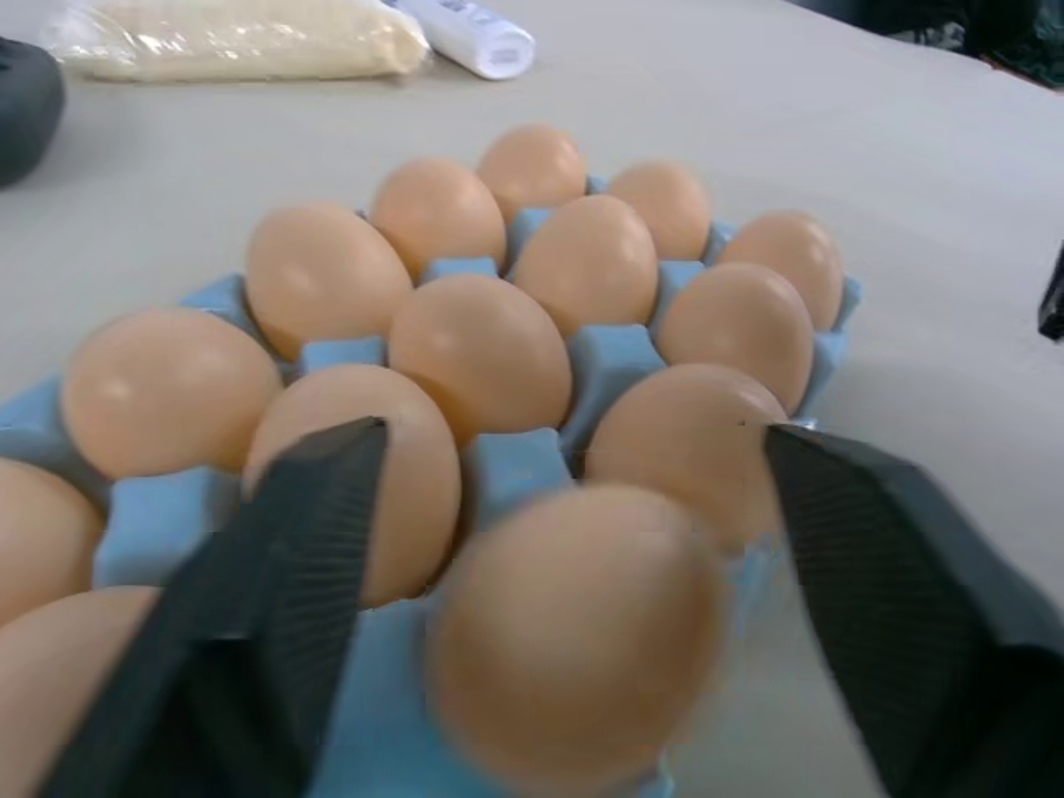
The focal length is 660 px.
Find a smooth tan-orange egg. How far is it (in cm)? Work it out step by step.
Position in the image: (589, 265)
Endpoints: (547, 218), (646, 321)
Size in the image = √((646 - 547)² + (321 - 218)²) = 143 px
True size ≈ 3.9 cm
Distance = focal length · true size / size in the image = 660 · 3.9 / 143 = 18.0 cm
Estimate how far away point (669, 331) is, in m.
0.164
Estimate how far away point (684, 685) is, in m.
0.087
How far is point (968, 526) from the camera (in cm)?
6.7
